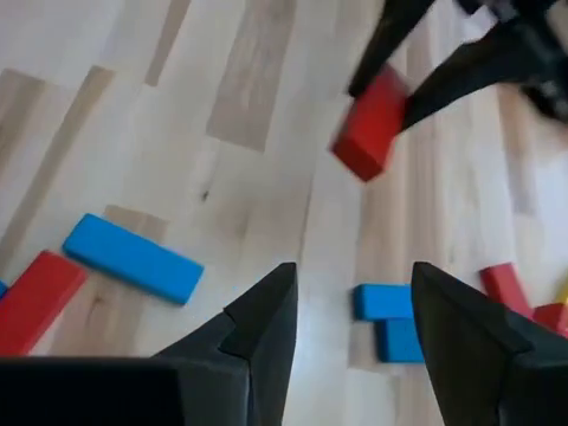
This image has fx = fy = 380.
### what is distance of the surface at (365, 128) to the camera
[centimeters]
roughly 17.1 centimeters

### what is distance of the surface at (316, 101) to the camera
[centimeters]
roughly 34.4 centimeters

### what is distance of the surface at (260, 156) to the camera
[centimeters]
roughly 30.3 centimeters

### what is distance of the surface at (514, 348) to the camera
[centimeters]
roughly 5.8 centimeters

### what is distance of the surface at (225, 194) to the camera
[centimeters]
roughly 28.0 centimeters

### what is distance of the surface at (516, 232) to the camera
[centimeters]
roughly 36.7 centimeters

